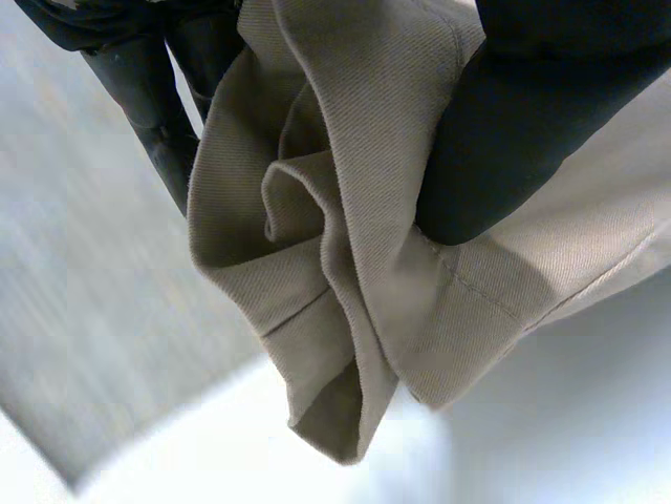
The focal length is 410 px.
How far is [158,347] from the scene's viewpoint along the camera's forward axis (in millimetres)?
568

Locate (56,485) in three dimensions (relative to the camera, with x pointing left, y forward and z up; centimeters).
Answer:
(37.2, 54.1, -30.5)

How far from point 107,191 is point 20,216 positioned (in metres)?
0.11

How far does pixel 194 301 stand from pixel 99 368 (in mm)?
153

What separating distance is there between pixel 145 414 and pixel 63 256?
241mm

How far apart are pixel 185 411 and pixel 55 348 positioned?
19.0cm

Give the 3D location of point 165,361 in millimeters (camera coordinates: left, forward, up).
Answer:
(239, 572, -148)

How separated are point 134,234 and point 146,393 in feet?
0.72

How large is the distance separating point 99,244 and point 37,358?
170mm

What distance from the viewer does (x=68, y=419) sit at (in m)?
0.55

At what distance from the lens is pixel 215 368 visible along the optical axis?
1.934 ft

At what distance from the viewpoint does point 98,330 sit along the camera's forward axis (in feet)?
1.80

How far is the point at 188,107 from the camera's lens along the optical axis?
544 millimetres

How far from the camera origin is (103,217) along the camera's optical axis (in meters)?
0.54

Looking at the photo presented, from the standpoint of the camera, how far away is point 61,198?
52.2 centimetres

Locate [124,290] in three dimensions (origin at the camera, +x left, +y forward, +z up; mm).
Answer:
(286, 551, -47)

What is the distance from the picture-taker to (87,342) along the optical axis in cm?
54.6

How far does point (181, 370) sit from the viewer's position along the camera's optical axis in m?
0.58
